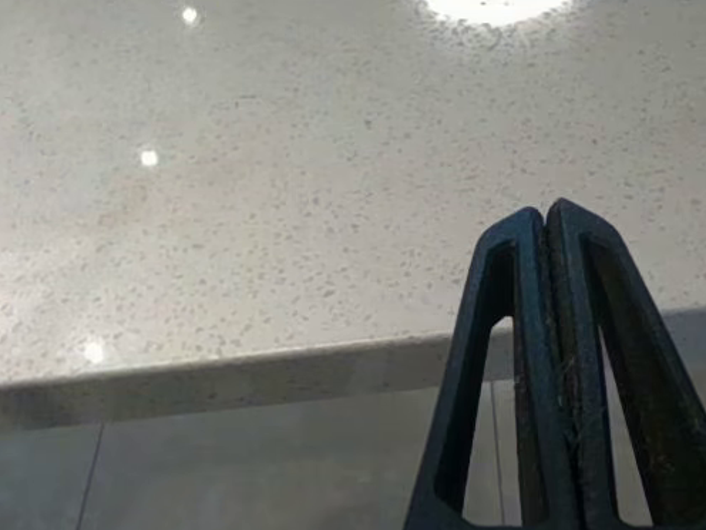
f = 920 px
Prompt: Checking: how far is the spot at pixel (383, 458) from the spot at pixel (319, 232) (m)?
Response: Close to 0.903m.

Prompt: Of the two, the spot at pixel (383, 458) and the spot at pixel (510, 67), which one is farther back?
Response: The spot at pixel (383, 458) is further away.

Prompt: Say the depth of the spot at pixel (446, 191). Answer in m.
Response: It's about 0.454m away.

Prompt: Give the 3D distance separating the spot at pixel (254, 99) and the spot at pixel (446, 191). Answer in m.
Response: 0.145m

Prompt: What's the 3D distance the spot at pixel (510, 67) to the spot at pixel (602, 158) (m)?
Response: Around 0.093m, point to point.

